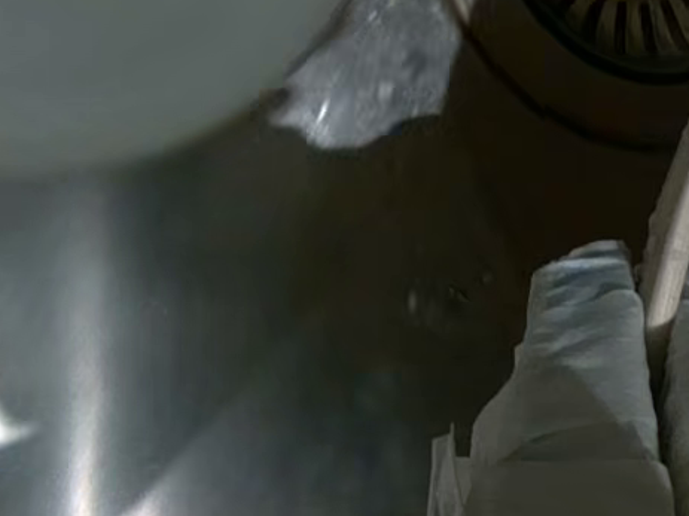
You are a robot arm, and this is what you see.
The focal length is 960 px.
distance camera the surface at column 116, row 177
Around 8.0 inches

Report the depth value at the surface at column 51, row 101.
Around 7.8 inches

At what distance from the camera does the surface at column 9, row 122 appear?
Around 7.8 inches

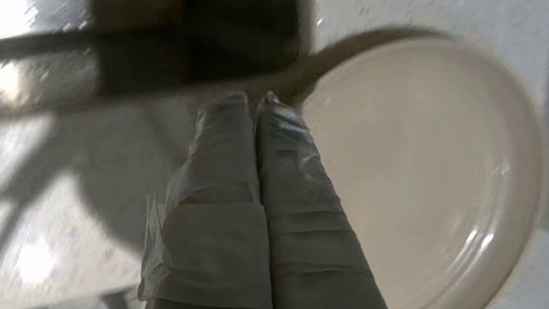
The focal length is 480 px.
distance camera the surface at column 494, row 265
Around 12.8 inches

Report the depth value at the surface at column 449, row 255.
Around 13.0 inches

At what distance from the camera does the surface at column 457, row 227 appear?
Around 12.9 inches

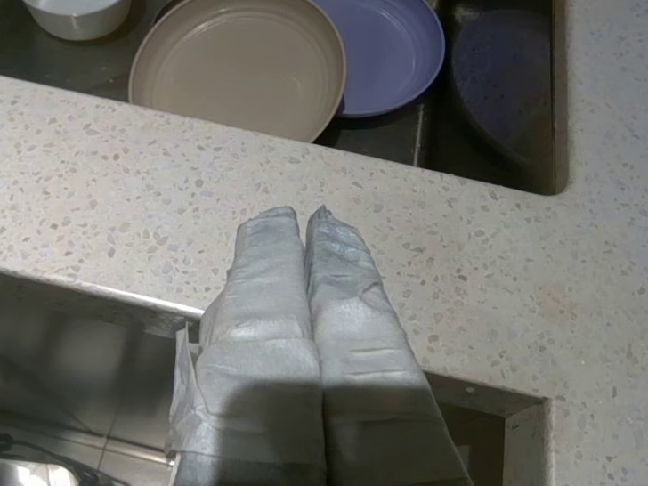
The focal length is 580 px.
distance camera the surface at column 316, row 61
Around 21.5 inches

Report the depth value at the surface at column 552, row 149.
Around 13.4 inches

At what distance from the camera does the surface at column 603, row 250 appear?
Around 11.7 inches

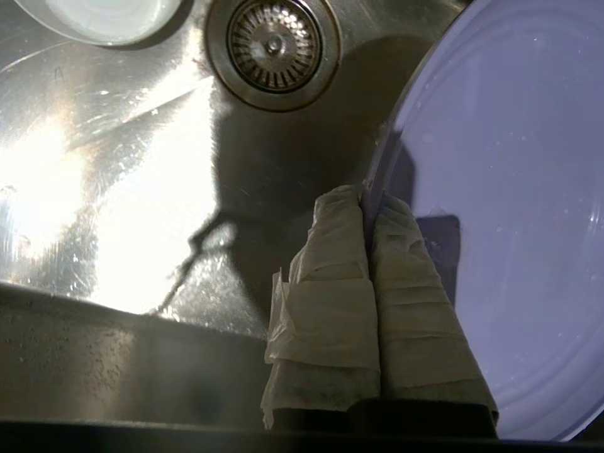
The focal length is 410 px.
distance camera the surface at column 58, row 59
Around 12.6 inches

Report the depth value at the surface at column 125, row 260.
Around 13.8 inches

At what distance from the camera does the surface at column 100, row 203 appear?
Around 13.5 inches

